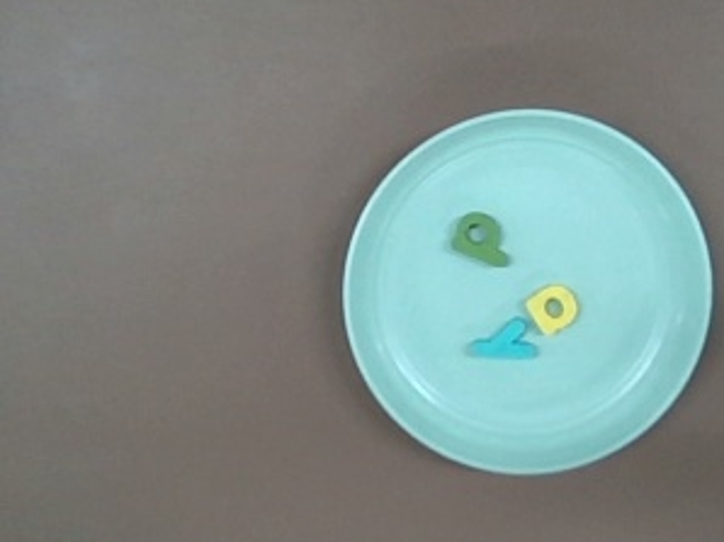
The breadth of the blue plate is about 0.198 m.
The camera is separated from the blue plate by 0.535 m.
